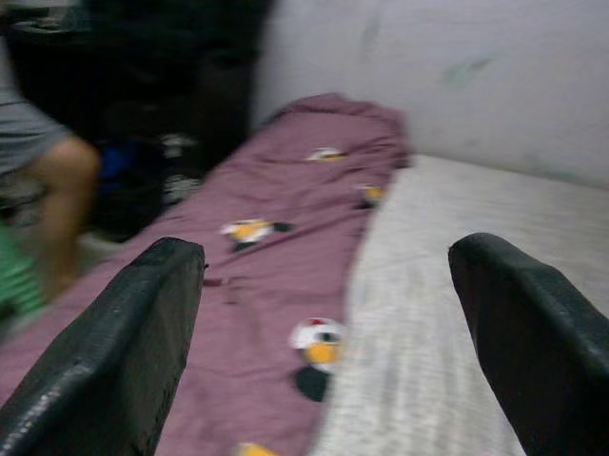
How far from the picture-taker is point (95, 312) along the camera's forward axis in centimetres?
6.4

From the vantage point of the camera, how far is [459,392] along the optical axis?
18.87 inches

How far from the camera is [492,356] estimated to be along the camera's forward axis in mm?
85

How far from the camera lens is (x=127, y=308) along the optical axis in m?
0.07

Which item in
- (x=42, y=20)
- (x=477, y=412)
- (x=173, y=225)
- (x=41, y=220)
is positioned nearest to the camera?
(x=477, y=412)

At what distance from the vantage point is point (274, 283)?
1.972 ft

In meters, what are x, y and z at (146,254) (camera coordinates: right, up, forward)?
(-0.036, -0.007, 0.086)

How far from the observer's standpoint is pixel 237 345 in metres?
0.49

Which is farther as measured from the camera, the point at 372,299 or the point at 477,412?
the point at 372,299

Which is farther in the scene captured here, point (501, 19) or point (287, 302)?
point (501, 19)

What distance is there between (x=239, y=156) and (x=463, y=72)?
0.67 meters

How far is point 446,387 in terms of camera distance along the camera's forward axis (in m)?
0.48

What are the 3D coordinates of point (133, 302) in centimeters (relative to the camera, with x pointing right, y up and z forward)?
(-3.0, -1.4, 6.6)

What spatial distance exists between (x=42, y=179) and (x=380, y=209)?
78.7cm

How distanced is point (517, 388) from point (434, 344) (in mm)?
509

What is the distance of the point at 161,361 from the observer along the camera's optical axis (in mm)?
74

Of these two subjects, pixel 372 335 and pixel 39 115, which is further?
pixel 39 115

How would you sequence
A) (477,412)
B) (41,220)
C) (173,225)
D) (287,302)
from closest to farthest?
(477,412)
(287,302)
(173,225)
(41,220)

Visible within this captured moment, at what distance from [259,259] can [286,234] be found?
3.68 inches

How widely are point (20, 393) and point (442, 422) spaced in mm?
481

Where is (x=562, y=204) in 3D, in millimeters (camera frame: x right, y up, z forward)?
(644, 48, 962)

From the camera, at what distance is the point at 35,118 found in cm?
86.9

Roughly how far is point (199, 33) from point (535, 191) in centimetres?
95.1
